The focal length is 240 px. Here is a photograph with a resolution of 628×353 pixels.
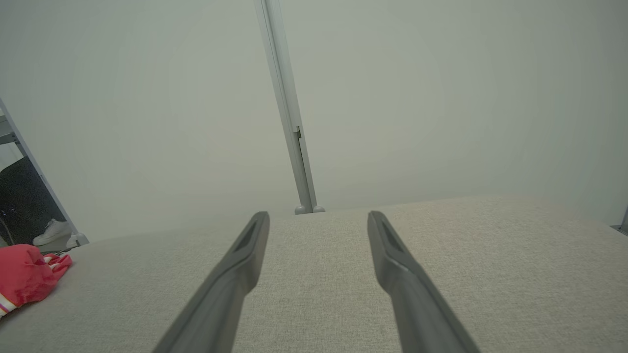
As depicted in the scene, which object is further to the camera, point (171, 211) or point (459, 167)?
point (171, 211)

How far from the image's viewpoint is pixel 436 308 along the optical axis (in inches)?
2.49

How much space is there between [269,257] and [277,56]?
0.55 m

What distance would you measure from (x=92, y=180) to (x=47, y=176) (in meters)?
0.20

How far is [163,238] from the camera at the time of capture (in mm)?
493

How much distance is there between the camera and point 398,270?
0.08 meters

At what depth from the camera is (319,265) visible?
0.31m

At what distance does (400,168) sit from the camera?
712 mm

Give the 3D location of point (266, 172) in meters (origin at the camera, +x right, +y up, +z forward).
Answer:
(-0.154, 0.075, 0.781)

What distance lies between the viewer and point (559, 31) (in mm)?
528

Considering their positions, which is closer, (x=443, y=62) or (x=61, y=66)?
(x=443, y=62)

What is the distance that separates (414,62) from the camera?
0.60 metres

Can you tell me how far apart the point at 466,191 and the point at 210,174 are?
80.5cm

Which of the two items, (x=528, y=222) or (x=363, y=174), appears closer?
(x=528, y=222)

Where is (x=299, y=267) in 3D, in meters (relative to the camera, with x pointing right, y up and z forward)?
(-0.020, -0.094, 0.315)

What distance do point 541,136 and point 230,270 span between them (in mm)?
858

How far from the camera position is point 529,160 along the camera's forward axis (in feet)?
2.14

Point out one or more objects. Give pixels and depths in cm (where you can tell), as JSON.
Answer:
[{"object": "white shoe", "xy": [52, 230], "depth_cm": 147.4}, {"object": "garment", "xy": [24, 276]}]
